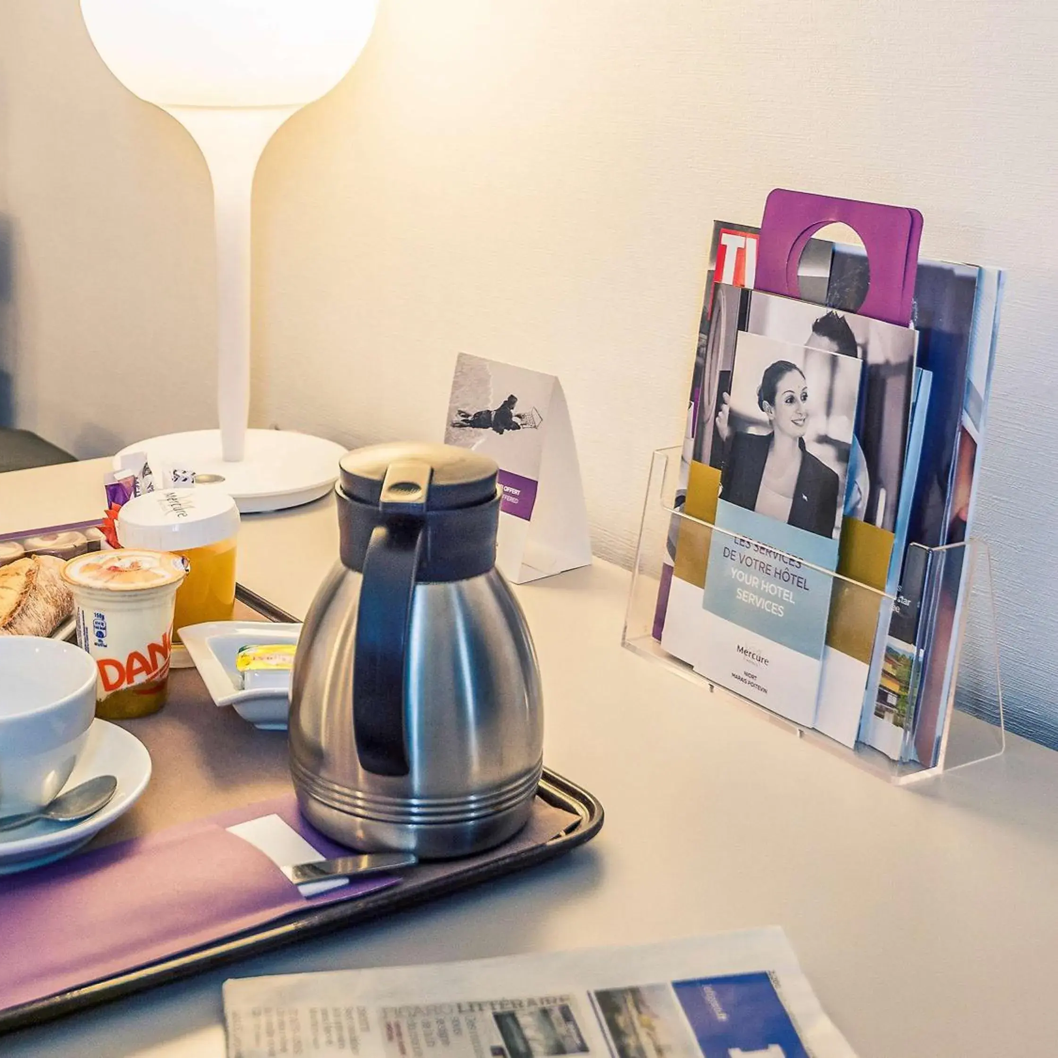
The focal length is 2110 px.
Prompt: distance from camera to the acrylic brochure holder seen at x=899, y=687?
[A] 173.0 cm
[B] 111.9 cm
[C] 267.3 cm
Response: B

